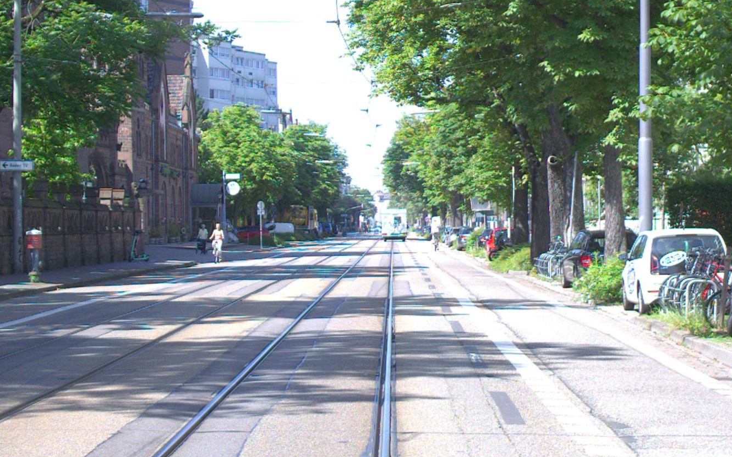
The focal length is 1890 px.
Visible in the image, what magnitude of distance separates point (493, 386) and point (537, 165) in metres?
55.3

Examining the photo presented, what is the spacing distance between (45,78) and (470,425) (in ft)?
151

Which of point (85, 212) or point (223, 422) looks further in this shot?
point (85, 212)

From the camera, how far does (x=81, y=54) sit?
195 feet

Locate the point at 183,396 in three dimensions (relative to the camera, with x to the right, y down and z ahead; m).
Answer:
(-1.64, 1.50, 16.96)

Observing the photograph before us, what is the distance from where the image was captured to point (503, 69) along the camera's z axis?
60.5 metres

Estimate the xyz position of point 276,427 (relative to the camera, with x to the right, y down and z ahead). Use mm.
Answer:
(-678, 1489, 14238)

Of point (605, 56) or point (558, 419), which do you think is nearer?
point (558, 419)

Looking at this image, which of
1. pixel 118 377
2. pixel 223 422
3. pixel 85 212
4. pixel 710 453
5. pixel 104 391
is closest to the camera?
pixel 710 453

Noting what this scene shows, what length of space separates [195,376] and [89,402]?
9.08 ft

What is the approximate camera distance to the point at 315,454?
1250 centimetres

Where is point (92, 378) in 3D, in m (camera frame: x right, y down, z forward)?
(-2.74, 1.49, 18.96)

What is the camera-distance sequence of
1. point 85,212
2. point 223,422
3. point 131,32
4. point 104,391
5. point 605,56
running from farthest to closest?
point 85,212, point 131,32, point 605,56, point 104,391, point 223,422

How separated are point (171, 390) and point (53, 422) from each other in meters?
2.77

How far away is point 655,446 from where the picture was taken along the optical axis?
13.2m

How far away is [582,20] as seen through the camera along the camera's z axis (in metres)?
40.8

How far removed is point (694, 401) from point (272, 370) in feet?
16.6

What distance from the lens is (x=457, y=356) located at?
70.9 feet

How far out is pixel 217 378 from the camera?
742 inches

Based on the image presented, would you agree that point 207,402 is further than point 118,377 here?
No

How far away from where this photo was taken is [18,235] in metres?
53.7

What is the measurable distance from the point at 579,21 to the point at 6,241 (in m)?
19.0

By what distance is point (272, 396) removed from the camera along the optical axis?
55.2 ft
